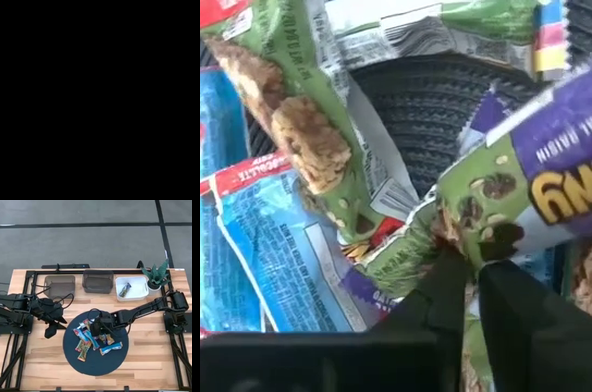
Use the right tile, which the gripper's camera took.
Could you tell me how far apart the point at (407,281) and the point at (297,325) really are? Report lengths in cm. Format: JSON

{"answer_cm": 4.4}

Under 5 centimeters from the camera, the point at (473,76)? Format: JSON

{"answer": false}

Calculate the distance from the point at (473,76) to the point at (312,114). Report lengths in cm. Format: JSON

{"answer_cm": 5.3}

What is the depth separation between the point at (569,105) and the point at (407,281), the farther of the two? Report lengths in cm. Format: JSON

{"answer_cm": 4.7}

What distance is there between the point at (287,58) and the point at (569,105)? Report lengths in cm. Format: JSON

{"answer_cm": 7.8}

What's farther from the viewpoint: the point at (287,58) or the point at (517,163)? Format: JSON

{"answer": "point at (287,58)"}

